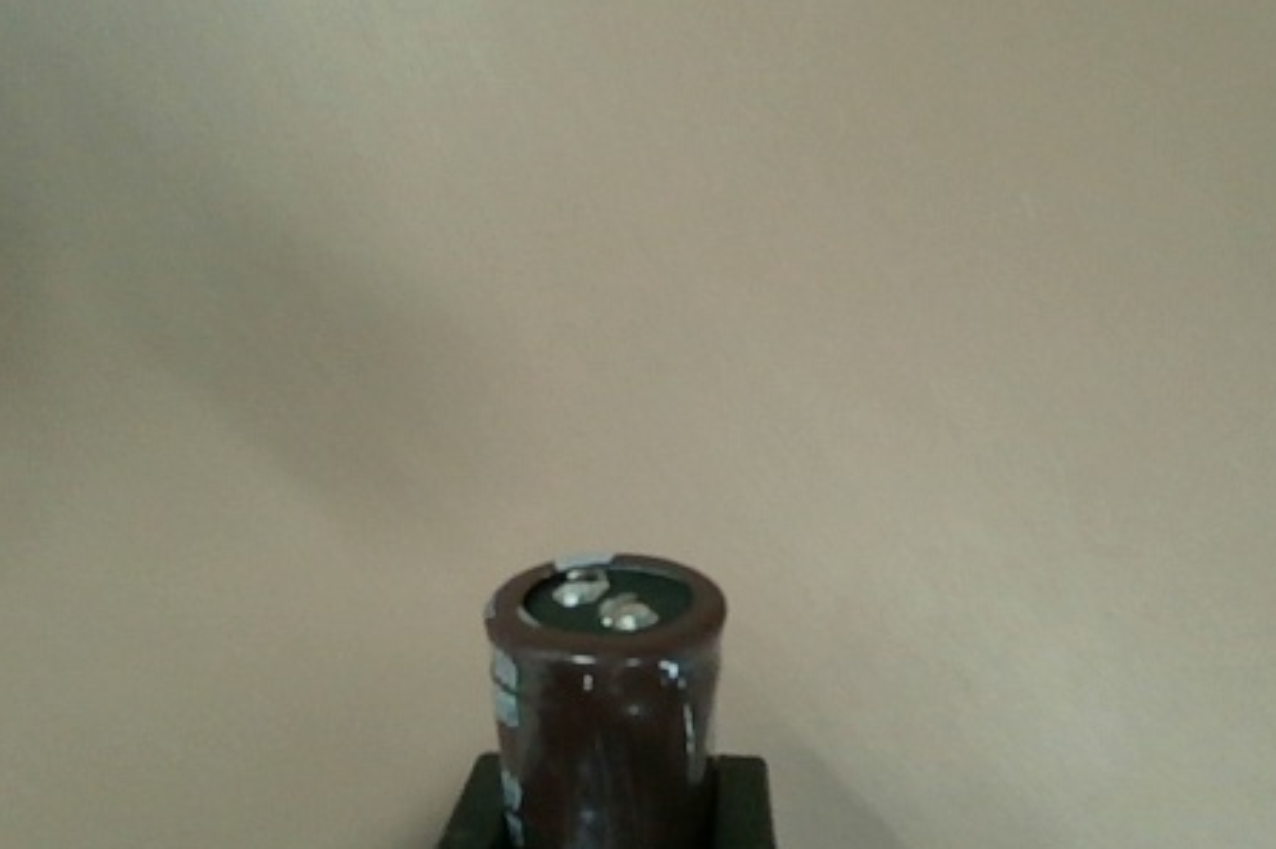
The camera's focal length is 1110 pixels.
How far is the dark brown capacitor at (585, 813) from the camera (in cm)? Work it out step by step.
Physical size ≈ 2.5 cm
Edges: (508, 813), (710, 813)
Size in pixels = 710 − 508 = 202 px
Depth = focal length × physical size / size in pixels = 1110 × 2.5 / 202 = 13.7 cm
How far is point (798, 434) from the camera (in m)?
0.302
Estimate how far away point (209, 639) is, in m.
0.293
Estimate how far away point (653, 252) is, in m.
0.293
